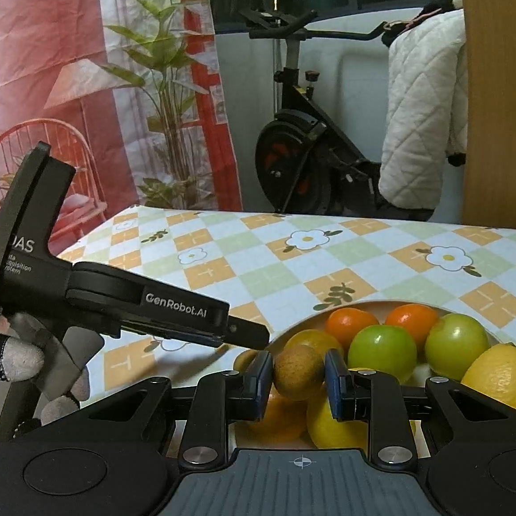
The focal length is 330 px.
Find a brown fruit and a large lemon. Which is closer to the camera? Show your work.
Brown fruit: at (297, 365), depth ≈ 12.9 cm
Large lemon: at (504, 373), depth ≈ 15.0 cm
Compare the depths: 12.9 < 15.0
Closer: brown fruit
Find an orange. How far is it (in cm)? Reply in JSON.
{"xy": [347, 321], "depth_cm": 23.8}
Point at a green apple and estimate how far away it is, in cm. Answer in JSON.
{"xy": [458, 337], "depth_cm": 19.6}
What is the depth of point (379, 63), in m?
1.08
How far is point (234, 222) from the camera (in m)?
0.50
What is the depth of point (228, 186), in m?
1.18
